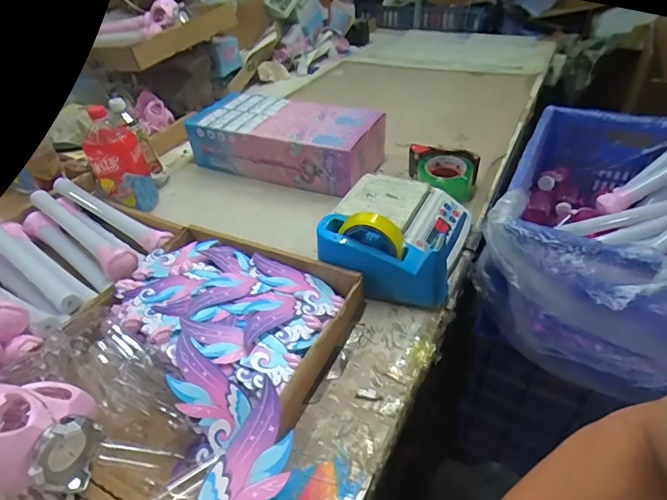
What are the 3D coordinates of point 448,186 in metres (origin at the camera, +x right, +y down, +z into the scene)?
(0.224, -0.124, 0.818)

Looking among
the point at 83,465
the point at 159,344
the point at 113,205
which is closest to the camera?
the point at 83,465

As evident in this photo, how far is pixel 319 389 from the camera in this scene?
21.31 inches

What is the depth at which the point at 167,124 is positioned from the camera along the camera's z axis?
1.07m

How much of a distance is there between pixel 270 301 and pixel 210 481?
28.2 cm

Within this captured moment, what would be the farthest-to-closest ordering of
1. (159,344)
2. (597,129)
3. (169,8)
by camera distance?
(169,8) > (597,129) > (159,344)

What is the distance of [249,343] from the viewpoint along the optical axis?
0.53 meters

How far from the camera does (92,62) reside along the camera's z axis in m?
1.06

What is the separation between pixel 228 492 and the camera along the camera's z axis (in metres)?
0.32

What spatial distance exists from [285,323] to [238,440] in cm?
22.0

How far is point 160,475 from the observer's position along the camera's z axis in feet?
1.48

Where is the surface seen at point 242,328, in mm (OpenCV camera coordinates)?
(-119, 103, 550)

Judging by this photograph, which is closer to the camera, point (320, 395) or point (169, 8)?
point (320, 395)

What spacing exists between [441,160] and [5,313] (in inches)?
30.46

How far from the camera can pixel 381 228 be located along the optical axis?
1.950ft

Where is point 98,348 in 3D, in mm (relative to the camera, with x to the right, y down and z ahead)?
(-298, 125, 530)

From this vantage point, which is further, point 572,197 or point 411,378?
point 572,197

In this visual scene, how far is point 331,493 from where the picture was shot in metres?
0.44

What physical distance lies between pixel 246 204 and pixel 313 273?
0.893 feet

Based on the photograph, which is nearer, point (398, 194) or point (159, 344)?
point (159, 344)

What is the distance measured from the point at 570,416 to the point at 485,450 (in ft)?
1.00

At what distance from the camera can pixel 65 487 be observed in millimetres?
401

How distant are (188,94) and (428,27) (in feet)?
4.50
